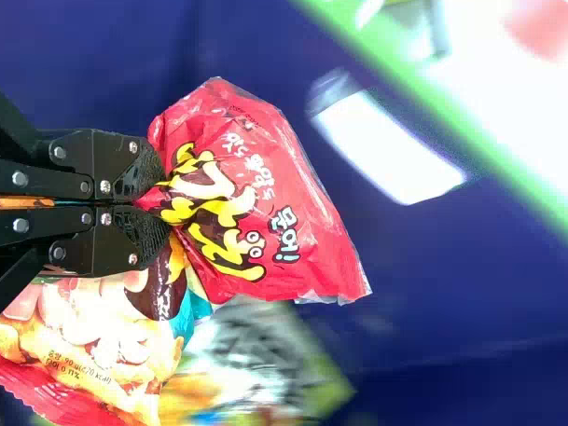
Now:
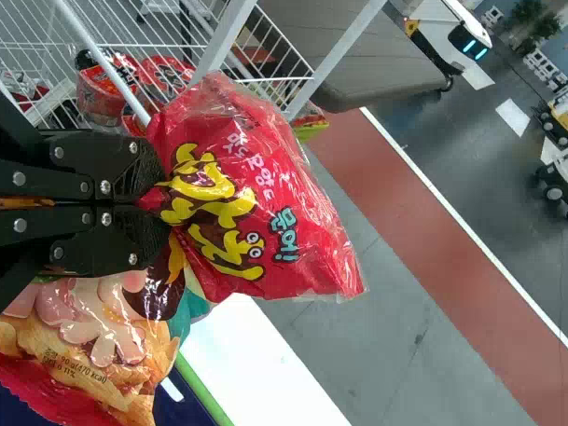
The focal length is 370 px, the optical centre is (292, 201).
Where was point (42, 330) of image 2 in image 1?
moved
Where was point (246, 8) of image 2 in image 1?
out of view
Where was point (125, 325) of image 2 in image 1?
moved
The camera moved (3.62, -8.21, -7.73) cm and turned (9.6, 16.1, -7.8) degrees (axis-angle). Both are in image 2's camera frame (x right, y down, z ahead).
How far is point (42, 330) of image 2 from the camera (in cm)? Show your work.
Same point in image 1: it moved, so can't triangulate
Estimated depth ~ 13.8 cm
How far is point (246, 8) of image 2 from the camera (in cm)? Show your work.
Same point in image 1: out of view, so can't triangulate
Estimated depth ~ 33.4 cm
